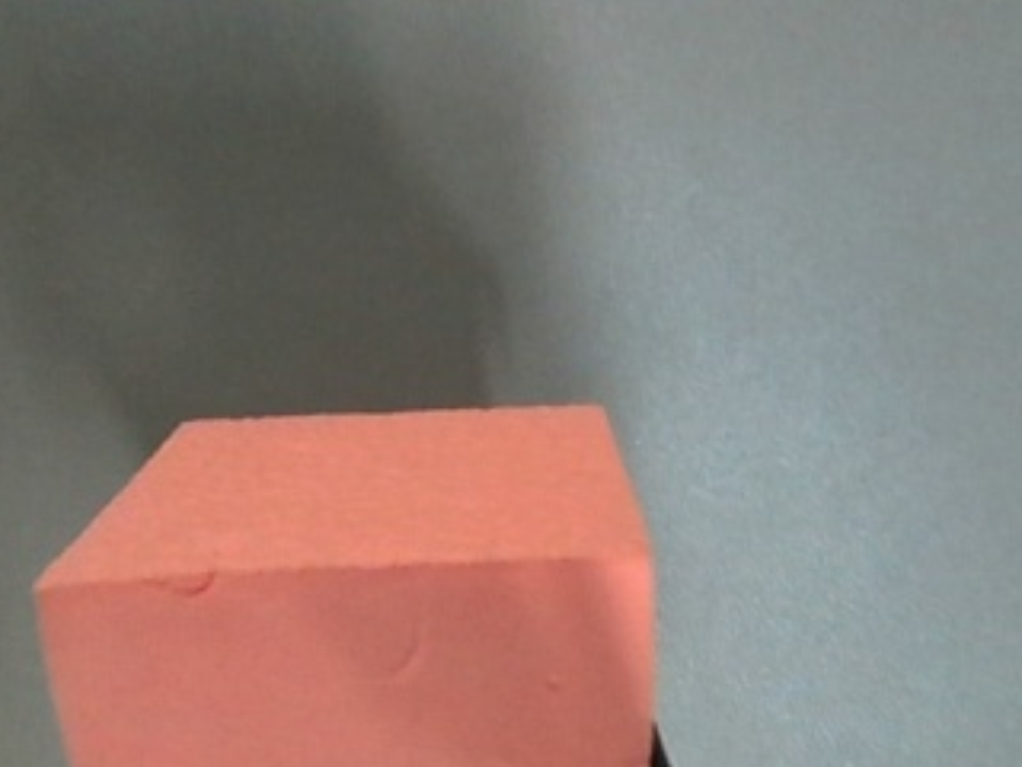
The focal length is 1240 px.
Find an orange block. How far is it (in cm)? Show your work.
Pixel: (352, 640)
Edge pixels: (70, 760), (648, 740)
Apparent size = sqrt((648 - 70)^2 + (760 - 740)^2) = 578 px
True size: about 5.8 cm
Distance = focal length * true size / apparent size = 1240 * 5.8 / 578 = 12.4 cm
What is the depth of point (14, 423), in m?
0.244
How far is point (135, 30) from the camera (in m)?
0.237
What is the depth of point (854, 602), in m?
0.245
